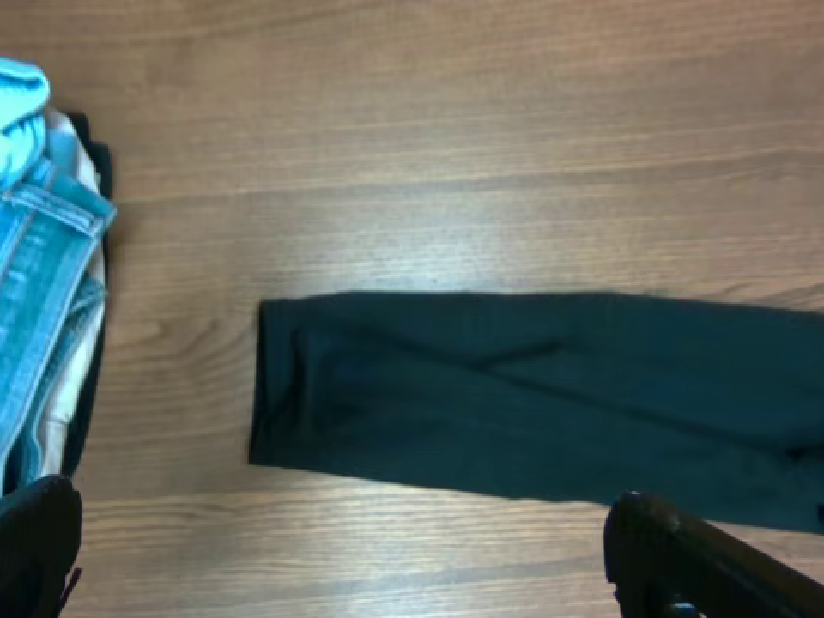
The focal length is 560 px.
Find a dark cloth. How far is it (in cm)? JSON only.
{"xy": [538, 395], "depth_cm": 40.9}
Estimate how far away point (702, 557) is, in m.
0.071
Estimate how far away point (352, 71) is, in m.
0.417
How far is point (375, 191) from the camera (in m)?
0.413
